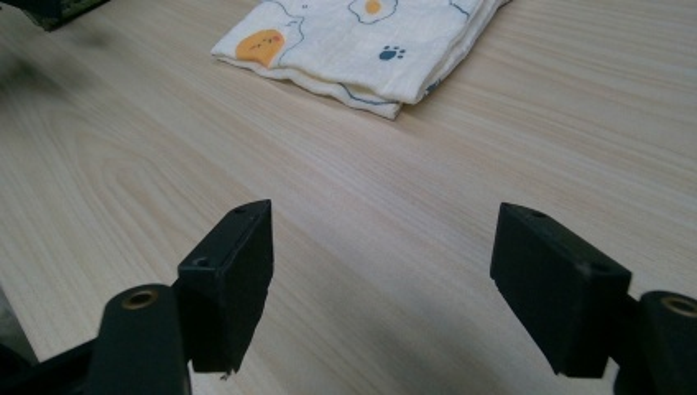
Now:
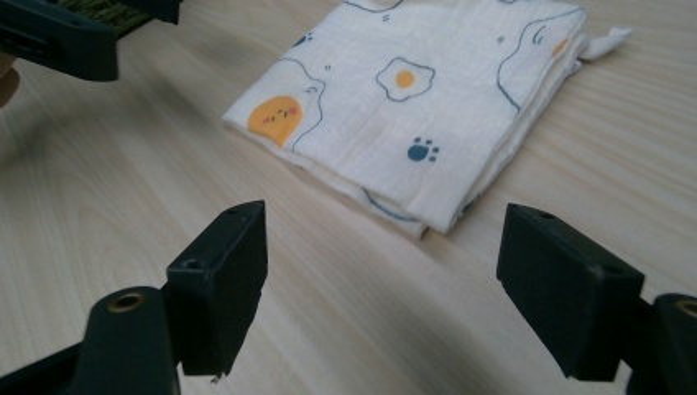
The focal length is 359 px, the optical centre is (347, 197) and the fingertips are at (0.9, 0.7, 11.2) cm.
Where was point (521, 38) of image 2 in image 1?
out of view
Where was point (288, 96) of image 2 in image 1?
[271, 29]
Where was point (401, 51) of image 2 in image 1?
out of view
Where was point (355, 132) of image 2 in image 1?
[334, 45]
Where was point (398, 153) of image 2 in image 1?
[371, 57]
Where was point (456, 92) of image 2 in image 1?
[416, 13]
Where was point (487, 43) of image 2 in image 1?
out of view
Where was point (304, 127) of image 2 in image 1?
[289, 45]
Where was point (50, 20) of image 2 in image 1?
out of view
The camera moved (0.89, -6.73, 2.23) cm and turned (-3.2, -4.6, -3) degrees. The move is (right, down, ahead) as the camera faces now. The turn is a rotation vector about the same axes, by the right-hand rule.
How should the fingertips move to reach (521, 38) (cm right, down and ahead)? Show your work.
Same point in image 1: out of view, so can't triangulate
Estimated depth ~ 18.6 cm
Right of the camera = (x - centre x) * depth / focal length = (521 - 347) * 18.6 / 359 = 9.0 cm
Down from the camera = (y - centre y) * depth / focal length = (38 - 197) * 18.6 / 359 = -8.2 cm
From the fingertips = (right, down, depth) - fingertips = (9.0, -8.2, 18.6) - (0.9, 0.7, 11.2) = (8.1, -8.9, 7.4) cm
Would closing now pinch that exact spot? no
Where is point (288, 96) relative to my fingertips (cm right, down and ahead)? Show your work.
Same point in image 1: (271, 29)
Lens distortion: small
Without the rotation = (271, 29) rotated by (3.2, 4.6, 3) degrees = (308, 3)
Disparity in y = 3 - 96 = -93 px
Pixels from centre = 3 - 197 = -194 px
Depth = (focal length * move down - pixels from centre * move ahead) / disparity = (359 * (-6.73) - (-194) * 2.23) / (-93) = (-2416.07 - (-432.62)) / (-93) = -1983.45 / (-93) = 21.3 cm
Right of the camera = (x - centre x) * depth / focal length = (288 - 347) * 21.3 / 359 = -3.5 cm
Down from the camera = (y - centre y) * depth / focal length = (96 - 197) * 21.3 / 359 = -6.0 cm
From the fingertips = (right, down, depth) - fingertips = (-3.5, -6.0, 21.3) - (0.9, 0.7, 11.2) = (-4.4, -6.7, 10.1) cm
Would closing now pinch that exact spot? no
